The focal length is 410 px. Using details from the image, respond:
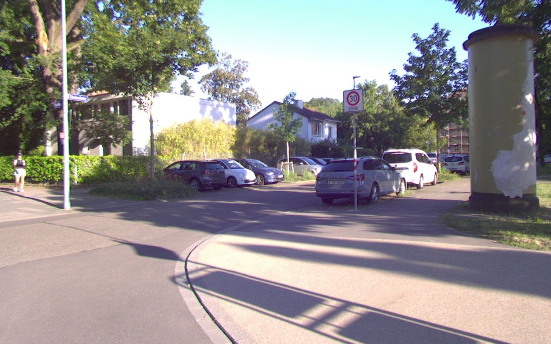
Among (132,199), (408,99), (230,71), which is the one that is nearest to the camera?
(132,199)

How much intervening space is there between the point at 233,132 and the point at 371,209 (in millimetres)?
20216

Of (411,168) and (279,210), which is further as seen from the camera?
(411,168)

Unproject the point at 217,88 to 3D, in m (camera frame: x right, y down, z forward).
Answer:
(-8.49, -11.89, 59.97)

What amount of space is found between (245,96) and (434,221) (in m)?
55.3

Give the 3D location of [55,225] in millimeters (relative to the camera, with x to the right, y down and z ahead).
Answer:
(-5336, 1249, 10220)

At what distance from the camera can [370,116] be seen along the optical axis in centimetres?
6017

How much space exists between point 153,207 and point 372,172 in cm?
733

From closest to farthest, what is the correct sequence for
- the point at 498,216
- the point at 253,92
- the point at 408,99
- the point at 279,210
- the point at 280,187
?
the point at 498,216 → the point at 279,210 → the point at 280,187 → the point at 408,99 → the point at 253,92

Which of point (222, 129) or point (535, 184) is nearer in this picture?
point (535, 184)

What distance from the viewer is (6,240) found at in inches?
322

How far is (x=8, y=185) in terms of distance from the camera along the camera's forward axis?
23672 mm

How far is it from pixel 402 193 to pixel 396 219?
6.03 m

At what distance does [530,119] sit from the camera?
9.09 metres

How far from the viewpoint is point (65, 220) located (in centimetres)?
1125

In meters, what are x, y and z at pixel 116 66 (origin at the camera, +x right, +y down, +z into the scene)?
(-6.24, -4.03, 16.13)

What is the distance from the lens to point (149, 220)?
10875 mm

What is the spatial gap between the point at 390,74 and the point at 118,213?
56.4ft

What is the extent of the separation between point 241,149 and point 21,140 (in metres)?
15.8

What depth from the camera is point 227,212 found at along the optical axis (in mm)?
12285

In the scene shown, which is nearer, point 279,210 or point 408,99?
point 279,210

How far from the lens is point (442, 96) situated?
998 inches

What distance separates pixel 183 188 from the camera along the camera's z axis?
693 inches
